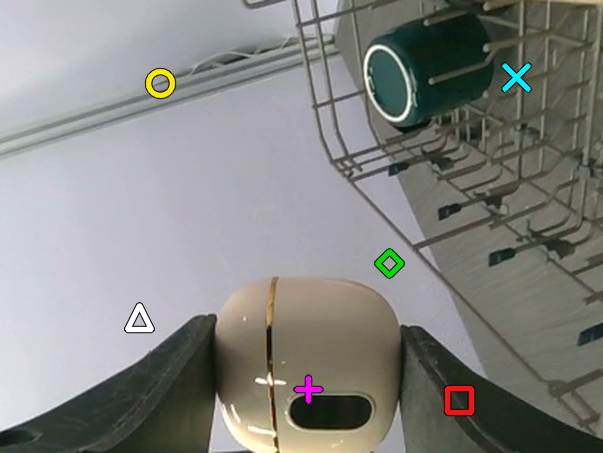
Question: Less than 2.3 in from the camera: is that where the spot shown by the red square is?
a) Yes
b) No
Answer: b

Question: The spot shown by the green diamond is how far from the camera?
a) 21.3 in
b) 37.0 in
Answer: b

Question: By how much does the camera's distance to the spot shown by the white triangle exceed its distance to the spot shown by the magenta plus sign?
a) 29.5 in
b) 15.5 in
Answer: a

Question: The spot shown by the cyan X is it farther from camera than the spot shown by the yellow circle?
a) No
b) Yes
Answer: a

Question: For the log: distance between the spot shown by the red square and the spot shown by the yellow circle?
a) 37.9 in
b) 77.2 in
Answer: a

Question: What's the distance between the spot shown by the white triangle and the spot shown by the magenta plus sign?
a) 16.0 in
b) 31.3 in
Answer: b

